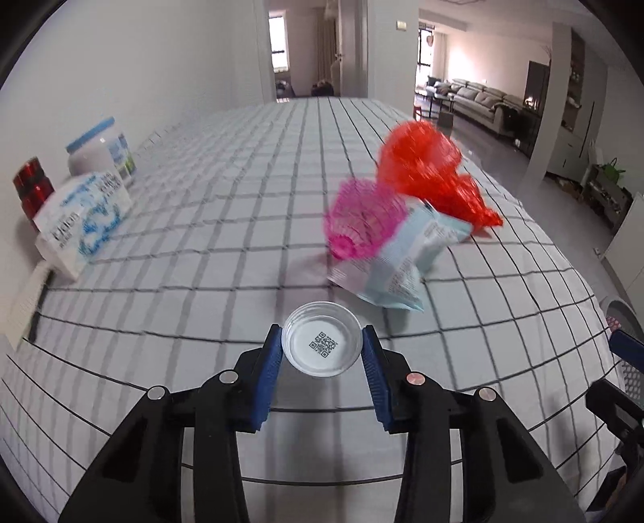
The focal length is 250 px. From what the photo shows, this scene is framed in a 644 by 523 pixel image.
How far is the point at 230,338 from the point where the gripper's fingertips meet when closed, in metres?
0.074

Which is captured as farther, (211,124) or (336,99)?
(336,99)

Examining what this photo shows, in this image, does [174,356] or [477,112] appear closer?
[174,356]

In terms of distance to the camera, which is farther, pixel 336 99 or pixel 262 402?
pixel 336 99

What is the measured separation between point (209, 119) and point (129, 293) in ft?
2.497

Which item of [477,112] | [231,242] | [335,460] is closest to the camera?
[335,460]

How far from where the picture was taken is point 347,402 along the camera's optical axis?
0.434ft

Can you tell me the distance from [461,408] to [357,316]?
4.42 inches

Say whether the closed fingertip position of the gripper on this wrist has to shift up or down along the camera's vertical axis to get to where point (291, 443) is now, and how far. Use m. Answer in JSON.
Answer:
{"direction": "down", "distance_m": 0.066}

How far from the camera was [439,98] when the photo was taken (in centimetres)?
381.3

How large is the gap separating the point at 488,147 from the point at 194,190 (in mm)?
3809

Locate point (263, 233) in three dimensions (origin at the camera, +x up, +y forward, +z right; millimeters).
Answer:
(35, 237, -58)

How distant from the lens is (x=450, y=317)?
6.58 inches

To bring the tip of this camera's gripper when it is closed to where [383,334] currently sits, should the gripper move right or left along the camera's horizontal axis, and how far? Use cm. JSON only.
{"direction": "right", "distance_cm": 4.3}

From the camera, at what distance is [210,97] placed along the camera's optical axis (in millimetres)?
1062

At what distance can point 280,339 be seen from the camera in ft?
0.374

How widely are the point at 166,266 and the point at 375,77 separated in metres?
2.104

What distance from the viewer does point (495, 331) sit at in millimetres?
155

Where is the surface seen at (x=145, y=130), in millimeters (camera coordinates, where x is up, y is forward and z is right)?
(470, 573, -597)

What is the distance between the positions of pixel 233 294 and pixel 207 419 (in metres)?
0.140

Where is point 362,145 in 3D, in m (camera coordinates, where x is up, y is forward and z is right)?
(0.219, 0.395, 0.072)

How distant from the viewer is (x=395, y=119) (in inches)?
21.52

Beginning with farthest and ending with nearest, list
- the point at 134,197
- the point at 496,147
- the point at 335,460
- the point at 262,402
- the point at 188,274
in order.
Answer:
the point at 496,147 > the point at 134,197 > the point at 188,274 > the point at 335,460 > the point at 262,402

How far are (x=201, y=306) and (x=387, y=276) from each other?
0.143m

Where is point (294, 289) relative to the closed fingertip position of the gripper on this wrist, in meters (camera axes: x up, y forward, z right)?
(0.019, 0.060, -0.022)

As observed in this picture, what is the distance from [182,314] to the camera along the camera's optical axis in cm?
17.5

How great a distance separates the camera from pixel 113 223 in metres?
0.264
